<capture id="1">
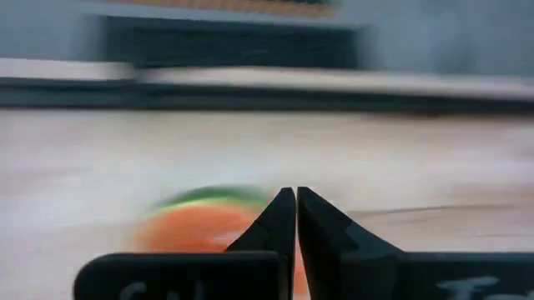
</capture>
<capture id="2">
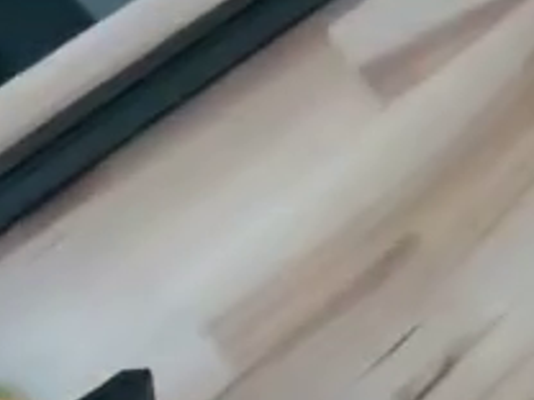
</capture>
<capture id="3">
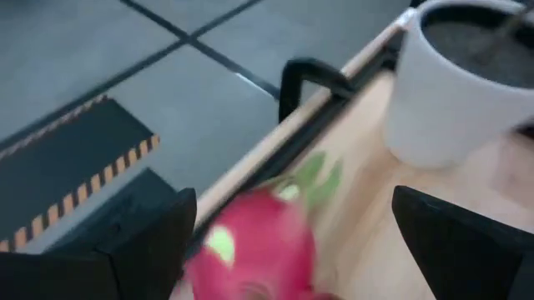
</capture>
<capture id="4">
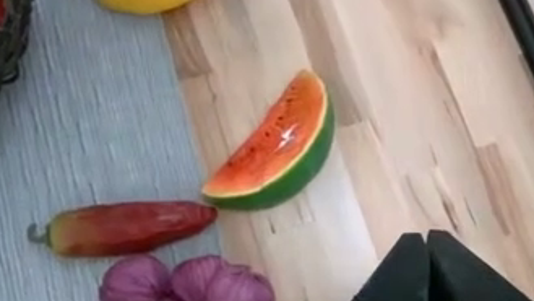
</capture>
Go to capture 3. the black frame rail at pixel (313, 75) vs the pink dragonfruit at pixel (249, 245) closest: the pink dragonfruit
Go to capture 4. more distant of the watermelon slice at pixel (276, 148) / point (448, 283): the watermelon slice at pixel (276, 148)
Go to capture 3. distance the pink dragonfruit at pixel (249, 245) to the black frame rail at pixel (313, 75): 251 mm
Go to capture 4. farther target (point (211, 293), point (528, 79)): point (528, 79)
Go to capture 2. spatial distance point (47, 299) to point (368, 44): 167 mm
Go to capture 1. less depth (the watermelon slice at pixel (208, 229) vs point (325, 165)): the watermelon slice at pixel (208, 229)
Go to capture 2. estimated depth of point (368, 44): 354 mm
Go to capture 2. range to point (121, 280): 311 mm
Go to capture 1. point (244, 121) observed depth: 254 mm
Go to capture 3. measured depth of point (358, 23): 1949 mm
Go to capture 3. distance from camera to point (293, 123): 326 mm
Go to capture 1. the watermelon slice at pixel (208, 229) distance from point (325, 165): 122 mm
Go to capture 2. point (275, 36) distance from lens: 344 mm
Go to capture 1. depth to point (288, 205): 86 mm
